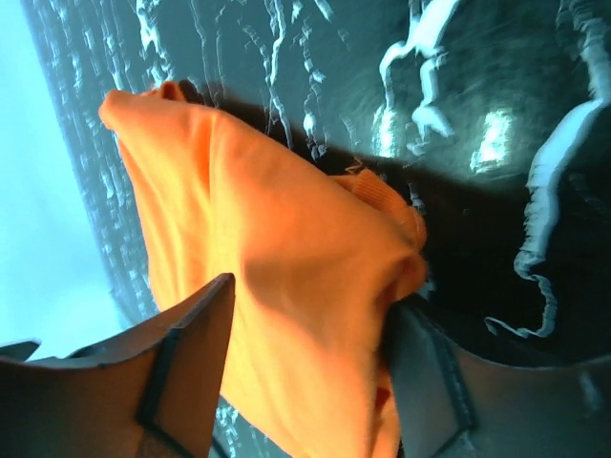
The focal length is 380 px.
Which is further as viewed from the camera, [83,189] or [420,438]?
[83,189]

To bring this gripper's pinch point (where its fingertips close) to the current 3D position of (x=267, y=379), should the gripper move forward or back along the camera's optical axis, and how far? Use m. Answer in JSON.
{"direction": "forward", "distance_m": 0.027}

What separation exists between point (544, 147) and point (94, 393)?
0.108 meters

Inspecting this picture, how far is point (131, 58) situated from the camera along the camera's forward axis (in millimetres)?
289

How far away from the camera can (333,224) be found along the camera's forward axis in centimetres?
12.8

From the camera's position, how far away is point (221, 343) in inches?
4.76

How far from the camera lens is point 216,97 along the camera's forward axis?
208 millimetres

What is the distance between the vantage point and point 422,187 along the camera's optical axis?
124 millimetres

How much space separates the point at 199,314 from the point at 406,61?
9.6cm

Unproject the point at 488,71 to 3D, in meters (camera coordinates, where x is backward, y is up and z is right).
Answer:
(-0.097, 0.043, 0.047)

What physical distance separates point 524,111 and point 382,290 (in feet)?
0.210

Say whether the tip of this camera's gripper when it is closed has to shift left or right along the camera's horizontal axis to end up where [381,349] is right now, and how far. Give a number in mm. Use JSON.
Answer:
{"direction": "right", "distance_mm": 26}

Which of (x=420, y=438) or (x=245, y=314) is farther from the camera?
(x=245, y=314)

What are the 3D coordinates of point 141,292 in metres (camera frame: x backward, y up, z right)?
(-0.544, -0.087, -0.245)

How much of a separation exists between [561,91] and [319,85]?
84mm

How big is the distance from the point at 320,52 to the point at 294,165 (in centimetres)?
4.3

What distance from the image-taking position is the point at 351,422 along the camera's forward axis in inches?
5.46

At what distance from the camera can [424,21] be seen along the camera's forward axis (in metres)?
0.106

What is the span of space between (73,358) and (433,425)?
0.239ft

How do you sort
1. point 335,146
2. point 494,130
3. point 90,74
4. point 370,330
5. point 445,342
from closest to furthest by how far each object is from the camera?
point 445,342 < point 494,130 < point 370,330 < point 335,146 < point 90,74

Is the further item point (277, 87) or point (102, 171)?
point (102, 171)

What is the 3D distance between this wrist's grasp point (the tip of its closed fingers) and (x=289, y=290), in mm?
8

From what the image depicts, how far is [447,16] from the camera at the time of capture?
101mm

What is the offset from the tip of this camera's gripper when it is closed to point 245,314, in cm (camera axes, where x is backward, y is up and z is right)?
(-2.2, -1.8, -2.7)

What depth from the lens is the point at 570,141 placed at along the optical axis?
8.8cm

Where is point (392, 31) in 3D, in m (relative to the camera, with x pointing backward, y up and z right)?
(-0.114, 0.062, 0.026)

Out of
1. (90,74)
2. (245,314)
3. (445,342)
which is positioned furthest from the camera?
(90,74)
